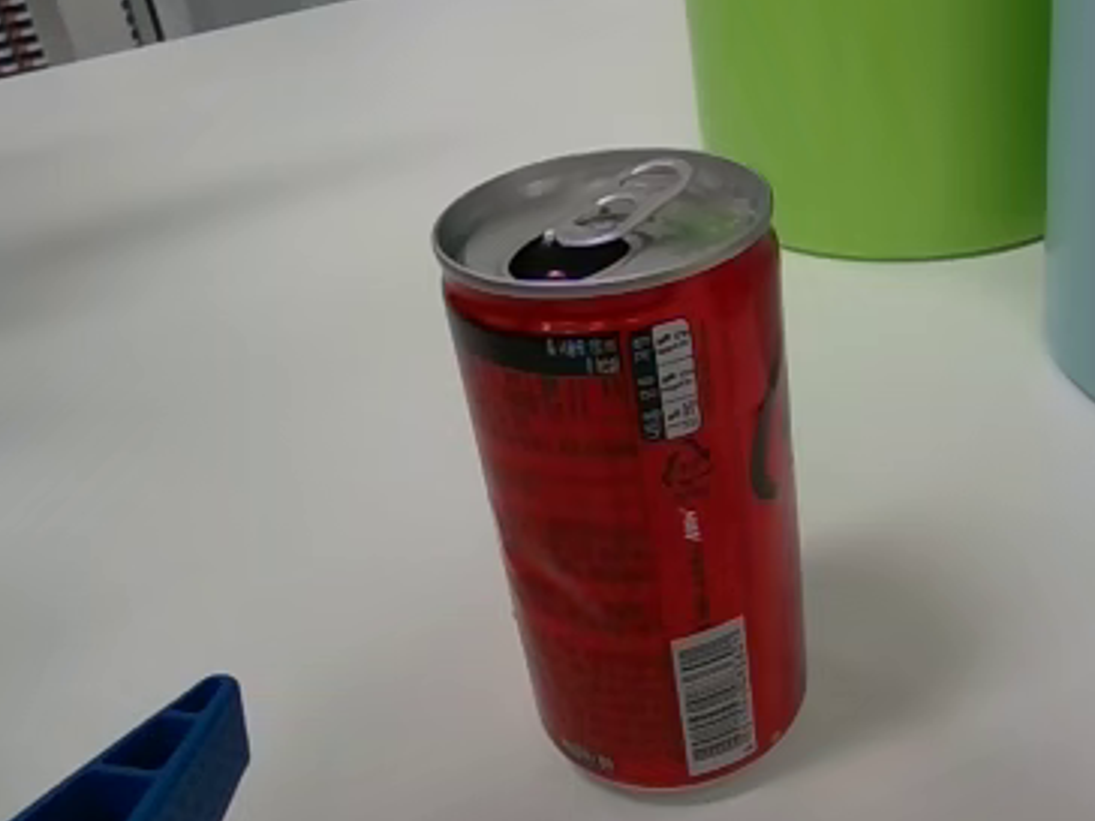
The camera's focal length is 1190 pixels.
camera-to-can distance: 171 mm.
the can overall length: 110 mm.
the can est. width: 49 mm.
